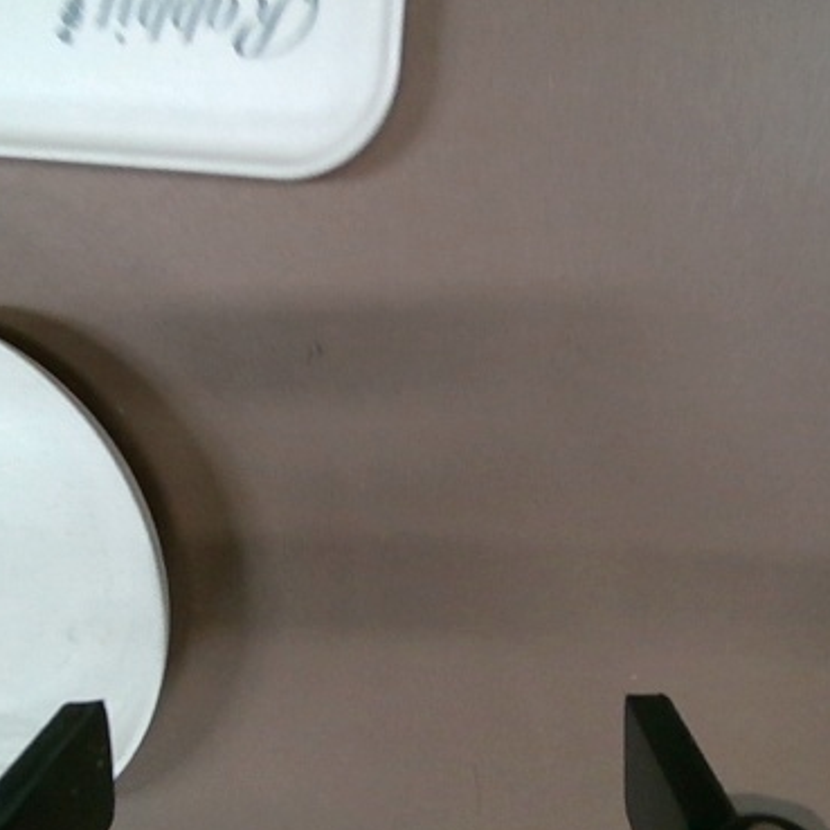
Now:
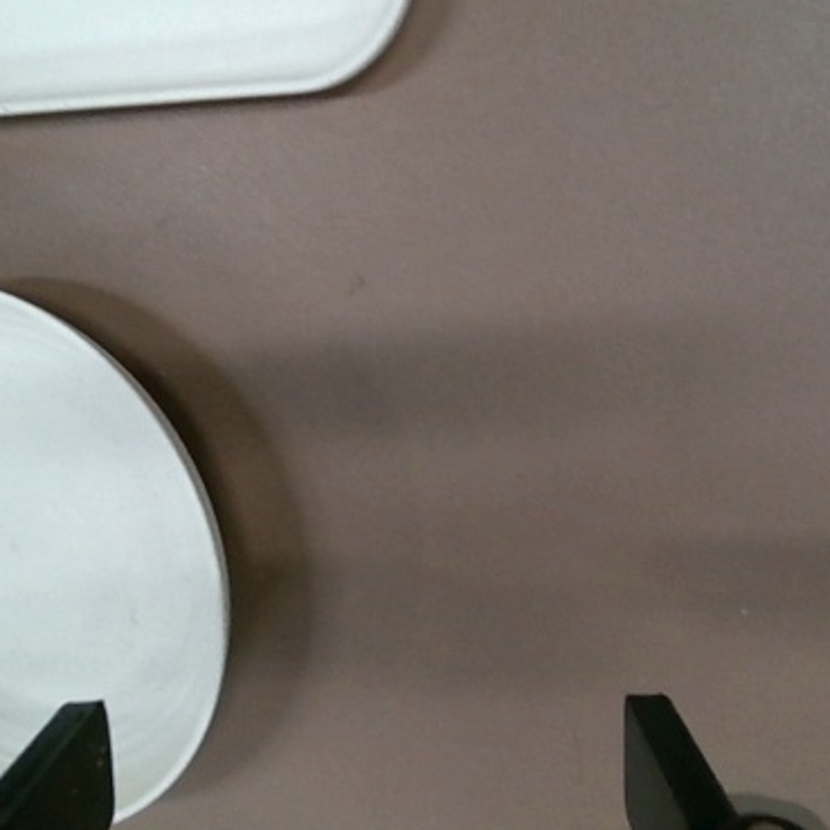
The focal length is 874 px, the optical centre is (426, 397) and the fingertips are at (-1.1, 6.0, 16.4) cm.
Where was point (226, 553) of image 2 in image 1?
[168, 576]
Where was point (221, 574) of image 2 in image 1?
[162, 595]
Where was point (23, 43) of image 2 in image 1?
[11, 87]
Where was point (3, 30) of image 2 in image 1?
out of view
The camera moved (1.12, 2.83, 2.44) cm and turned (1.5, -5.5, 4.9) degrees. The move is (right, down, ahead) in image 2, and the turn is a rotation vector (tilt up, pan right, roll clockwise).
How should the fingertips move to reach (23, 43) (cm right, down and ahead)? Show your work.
In image 1: (11, 87)
Lens distortion: small
Without the rotation = (11, 87) rotated by (-1.5, 5.5, -4.9) degrees = (90, 156)
Shift in y = 156 - 43 = 113 px
Pixels from centre = 156 - 397 = -241 px
Depth = (focal length * move down - pixels from centre * move ahead) / shift = (874 * 2.83 - (-241) * 2.44) / 113 = (2473.42 - (-588.04)) / 113 = 3061.46 / 113 = 27.1 cm
Right of the camera ~ -12.6 cm
Down from the camera ~ -11.1 cm
From the fingertips = (right, down, depth) - fingertips = (-12.6, -11.1, 27.1) - (-1.1, 6.0, 16.4) = (-11.5, -17.1, 10.7) cm
Would the fingertips close on that exact spot? no
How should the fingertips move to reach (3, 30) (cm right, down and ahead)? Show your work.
In image 1: out of view, so can't triangulate
Depth ~ 27.1 cm
Right of the camera ~ -13.3 cm
Down from the camera ~ -11.5 cm
From the fingertips = (right, down, depth) - fingertips = (-13.3, -11.5, 27.1) - (-1.1, 6.0, 16.4) = (-12.2, -17.5, 10.7) cm
Would the fingertips close on that exact spot? no
